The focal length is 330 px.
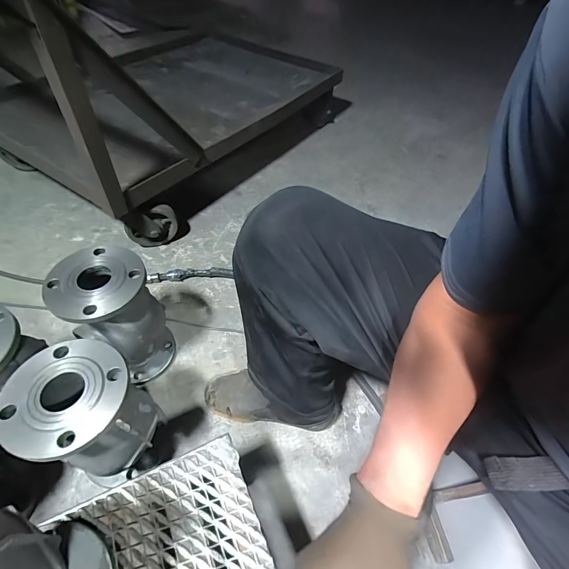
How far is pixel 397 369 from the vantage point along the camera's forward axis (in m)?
0.334

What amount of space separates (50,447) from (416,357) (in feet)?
1.400

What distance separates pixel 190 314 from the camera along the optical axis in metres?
0.824

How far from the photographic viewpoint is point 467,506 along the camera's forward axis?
59.7 centimetres

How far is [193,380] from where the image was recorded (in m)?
0.723

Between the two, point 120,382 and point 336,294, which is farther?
point 120,382

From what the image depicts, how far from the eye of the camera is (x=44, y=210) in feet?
3.288

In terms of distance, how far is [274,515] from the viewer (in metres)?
0.582

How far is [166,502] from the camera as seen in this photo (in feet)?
1.400

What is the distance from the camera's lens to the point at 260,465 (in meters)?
0.632

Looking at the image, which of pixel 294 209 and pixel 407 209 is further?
pixel 407 209

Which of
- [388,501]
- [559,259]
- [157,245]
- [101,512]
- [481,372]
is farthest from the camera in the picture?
[157,245]

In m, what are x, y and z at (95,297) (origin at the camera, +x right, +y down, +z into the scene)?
(-0.298, 0.020, 0.517)

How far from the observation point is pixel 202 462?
45.4cm

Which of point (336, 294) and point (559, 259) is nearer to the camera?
point (559, 259)

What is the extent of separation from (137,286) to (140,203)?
35.7 centimetres

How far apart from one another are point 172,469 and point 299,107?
4.143 feet

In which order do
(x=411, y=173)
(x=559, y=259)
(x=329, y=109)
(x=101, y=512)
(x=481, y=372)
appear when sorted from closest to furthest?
1. (x=559, y=259)
2. (x=481, y=372)
3. (x=101, y=512)
4. (x=411, y=173)
5. (x=329, y=109)

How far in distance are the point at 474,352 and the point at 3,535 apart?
42.7cm

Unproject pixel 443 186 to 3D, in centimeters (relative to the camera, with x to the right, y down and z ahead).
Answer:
(63.0, -38.8, 129.9)

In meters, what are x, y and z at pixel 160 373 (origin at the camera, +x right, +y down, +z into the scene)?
(-0.274, 0.197, 0.721)

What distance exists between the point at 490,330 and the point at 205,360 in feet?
1.968

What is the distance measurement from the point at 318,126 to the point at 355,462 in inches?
56.37
